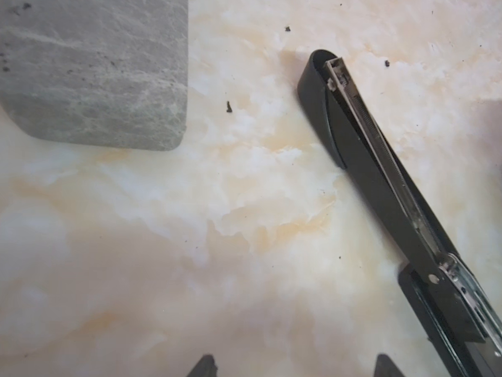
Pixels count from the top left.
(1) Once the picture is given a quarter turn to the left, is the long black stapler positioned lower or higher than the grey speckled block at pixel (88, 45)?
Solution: higher
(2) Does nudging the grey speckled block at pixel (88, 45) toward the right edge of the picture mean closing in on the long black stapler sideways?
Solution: yes
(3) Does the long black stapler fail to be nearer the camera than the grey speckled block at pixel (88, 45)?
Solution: yes
